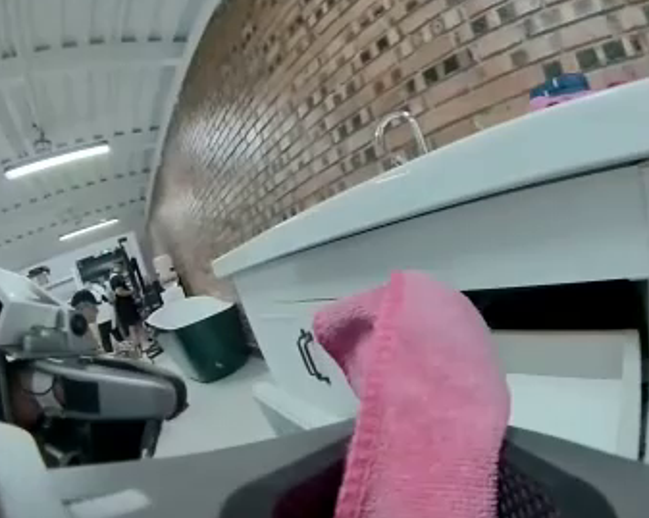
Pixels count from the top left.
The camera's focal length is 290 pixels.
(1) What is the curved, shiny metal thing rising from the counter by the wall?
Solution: A tap
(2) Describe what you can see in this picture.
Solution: A pink cloth is held up in front of a white counter with a tap and an open drawer, with a brick-patterned wall behind and people and equipment in the background.
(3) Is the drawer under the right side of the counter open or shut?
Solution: Open
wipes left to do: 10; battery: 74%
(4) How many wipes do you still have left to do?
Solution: 10 wipes
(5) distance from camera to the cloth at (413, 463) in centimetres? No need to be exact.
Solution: about 6 centimetres
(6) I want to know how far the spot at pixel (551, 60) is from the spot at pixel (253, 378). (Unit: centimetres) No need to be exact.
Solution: about 245 centimetres
